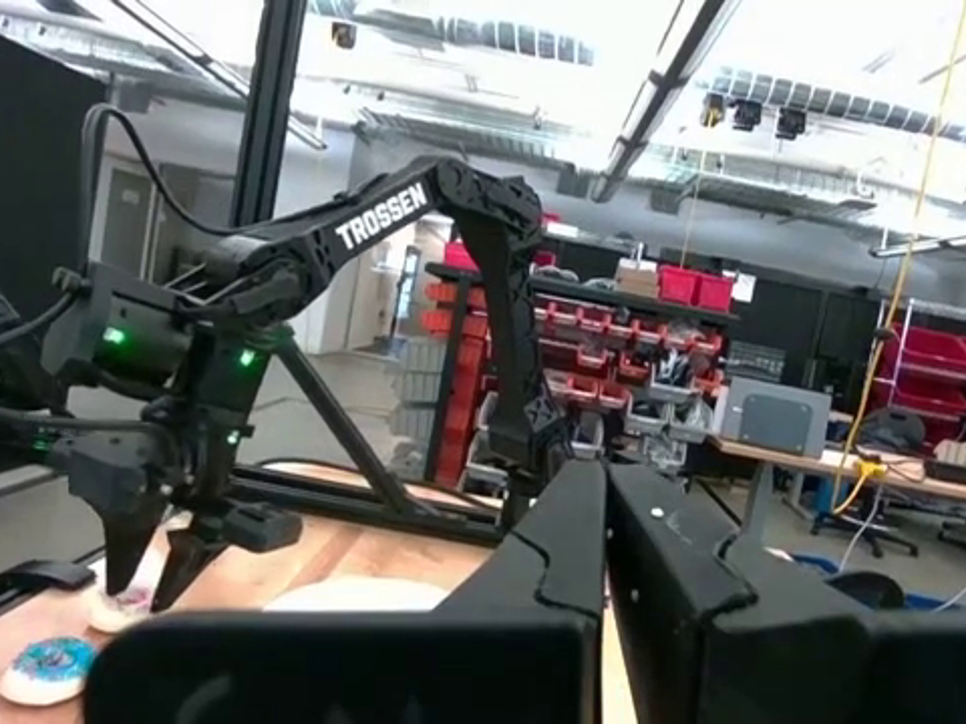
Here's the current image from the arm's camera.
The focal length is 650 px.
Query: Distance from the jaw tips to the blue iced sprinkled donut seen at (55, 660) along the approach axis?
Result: About 8.2 inches, forward only.
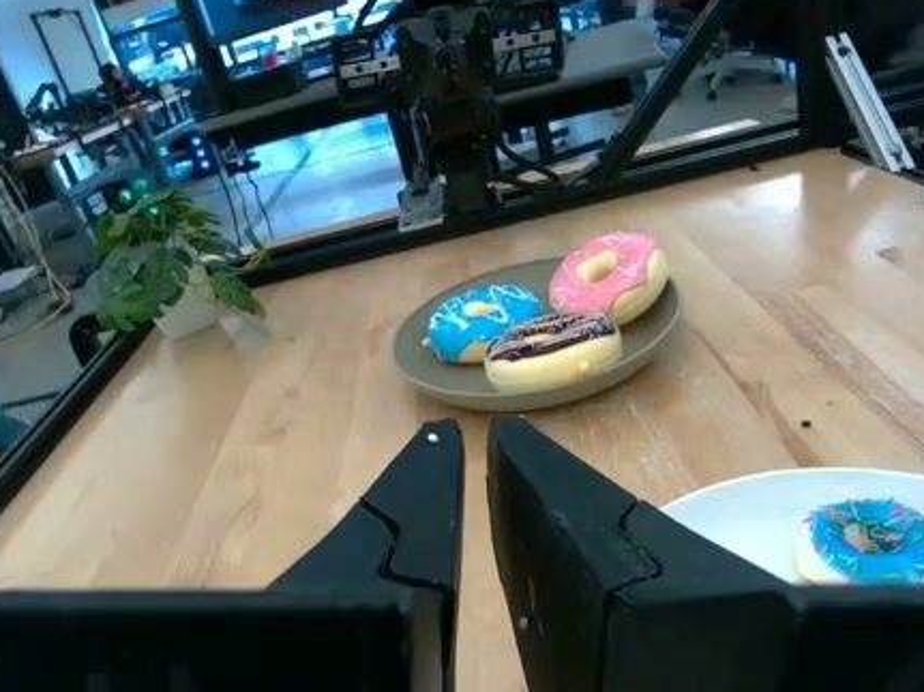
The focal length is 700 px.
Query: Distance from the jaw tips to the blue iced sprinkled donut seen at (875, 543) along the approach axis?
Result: About 4.4 inches, forward only.
